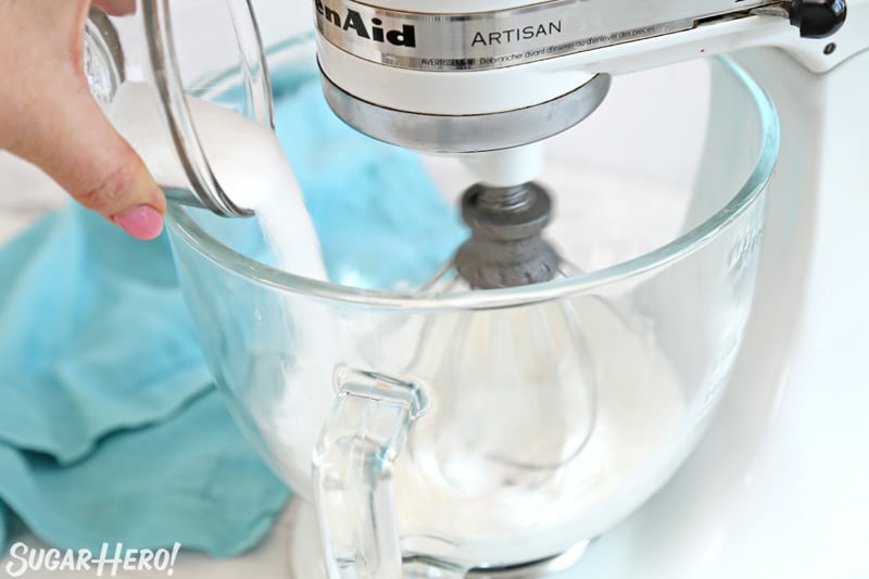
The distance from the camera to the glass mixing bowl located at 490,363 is 65 cm.
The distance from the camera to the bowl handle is 52 cm.
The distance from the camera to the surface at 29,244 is 86 cm.
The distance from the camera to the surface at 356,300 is 53 cm.
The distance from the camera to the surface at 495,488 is 62 cm.
